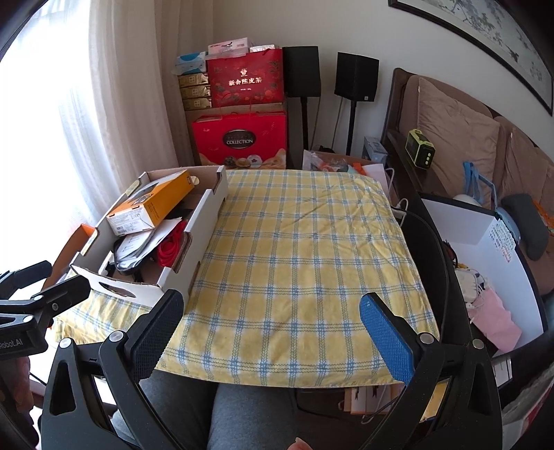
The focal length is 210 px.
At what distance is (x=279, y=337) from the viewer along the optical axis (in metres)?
0.20

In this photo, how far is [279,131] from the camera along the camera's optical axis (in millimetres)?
663

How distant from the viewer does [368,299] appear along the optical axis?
9.5cm

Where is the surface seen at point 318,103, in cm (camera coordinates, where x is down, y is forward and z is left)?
(-58.9, 85.3, -21.9)

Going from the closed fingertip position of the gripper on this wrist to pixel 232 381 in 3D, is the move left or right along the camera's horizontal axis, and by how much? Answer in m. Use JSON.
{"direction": "left", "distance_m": 0.043}

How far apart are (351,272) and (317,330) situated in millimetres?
94

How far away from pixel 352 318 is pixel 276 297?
0.09 metres

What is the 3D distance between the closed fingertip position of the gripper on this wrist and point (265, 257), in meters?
0.16

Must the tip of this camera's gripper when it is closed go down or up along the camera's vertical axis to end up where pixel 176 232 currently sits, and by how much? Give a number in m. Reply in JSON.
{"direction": "up", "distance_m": 0.033}

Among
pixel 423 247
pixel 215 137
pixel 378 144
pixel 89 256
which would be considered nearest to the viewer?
pixel 89 256

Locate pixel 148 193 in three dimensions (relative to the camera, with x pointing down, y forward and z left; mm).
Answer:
(-57, 289, 192)

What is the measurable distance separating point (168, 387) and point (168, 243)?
218mm

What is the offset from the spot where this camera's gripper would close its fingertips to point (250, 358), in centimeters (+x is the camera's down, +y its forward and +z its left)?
(9.2, 5.5, 2.3)

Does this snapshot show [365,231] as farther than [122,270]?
Yes

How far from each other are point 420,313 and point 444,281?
5.9 cm

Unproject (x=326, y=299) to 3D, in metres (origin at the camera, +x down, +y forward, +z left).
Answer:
(0.082, 0.235, -0.064)

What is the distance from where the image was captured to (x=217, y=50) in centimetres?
55.4

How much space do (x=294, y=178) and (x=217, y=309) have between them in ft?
1.02

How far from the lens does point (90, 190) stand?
1.462 ft

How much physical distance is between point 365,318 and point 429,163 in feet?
2.11

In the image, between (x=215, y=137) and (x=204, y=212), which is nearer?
(x=204, y=212)

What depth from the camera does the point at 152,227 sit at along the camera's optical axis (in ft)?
0.87

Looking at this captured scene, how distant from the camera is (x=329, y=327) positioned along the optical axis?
0.683 ft

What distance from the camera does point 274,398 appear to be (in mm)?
215

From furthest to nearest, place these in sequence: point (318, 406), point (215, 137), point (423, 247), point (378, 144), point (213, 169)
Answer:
1. point (378, 144)
2. point (215, 137)
3. point (318, 406)
4. point (213, 169)
5. point (423, 247)

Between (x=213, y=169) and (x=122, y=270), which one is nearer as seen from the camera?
(x=122, y=270)

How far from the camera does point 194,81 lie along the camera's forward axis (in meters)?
0.63
